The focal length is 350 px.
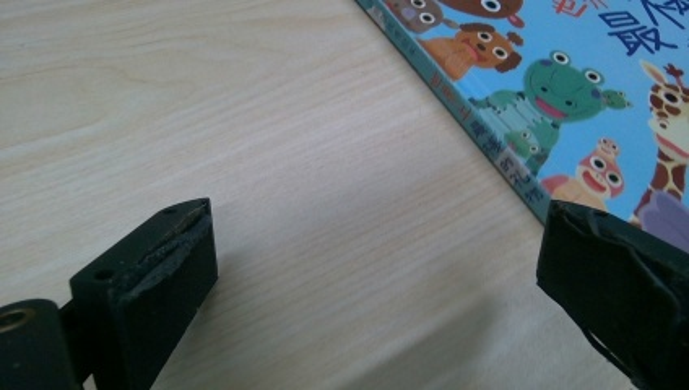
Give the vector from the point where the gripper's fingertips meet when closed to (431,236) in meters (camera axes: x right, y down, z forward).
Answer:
(0.019, 0.006, 0.001)

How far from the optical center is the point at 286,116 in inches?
5.06

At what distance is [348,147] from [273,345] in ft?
0.225

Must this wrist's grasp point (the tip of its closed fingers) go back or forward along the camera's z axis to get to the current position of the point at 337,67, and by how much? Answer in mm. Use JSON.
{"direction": "forward", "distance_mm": 28}

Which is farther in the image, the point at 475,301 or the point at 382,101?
the point at 382,101

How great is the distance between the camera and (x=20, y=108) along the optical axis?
118mm

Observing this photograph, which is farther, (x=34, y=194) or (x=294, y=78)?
(x=294, y=78)

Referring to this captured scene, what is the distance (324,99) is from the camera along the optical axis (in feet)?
0.438

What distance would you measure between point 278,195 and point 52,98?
0.283 ft

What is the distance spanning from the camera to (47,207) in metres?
0.105

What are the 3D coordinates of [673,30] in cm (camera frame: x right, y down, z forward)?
(15.1, -7.6, 16.1)

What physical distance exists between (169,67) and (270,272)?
0.088 m

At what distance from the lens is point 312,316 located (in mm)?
100

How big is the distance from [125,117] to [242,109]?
0.039 meters

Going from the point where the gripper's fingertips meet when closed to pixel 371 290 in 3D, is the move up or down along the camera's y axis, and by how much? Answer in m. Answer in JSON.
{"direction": "down", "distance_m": 0.021}

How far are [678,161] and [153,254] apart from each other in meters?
0.173

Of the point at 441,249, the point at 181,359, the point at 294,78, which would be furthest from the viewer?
the point at 294,78

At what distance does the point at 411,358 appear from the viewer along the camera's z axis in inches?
3.87

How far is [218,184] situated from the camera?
114 millimetres

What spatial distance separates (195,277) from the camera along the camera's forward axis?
0.078m

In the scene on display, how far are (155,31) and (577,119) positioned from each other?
16.8 cm

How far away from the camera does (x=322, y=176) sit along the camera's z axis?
0.120m

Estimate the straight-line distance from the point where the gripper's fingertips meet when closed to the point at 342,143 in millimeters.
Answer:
31

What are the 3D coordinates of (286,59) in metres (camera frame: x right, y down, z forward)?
(-0.023, -0.054, 0.140)

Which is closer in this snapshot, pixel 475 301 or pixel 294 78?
pixel 475 301

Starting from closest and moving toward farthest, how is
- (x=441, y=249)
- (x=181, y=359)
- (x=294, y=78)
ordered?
(x=181, y=359) < (x=441, y=249) < (x=294, y=78)

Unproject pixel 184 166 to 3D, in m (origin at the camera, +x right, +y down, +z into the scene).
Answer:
(-0.053, -0.009, 0.116)
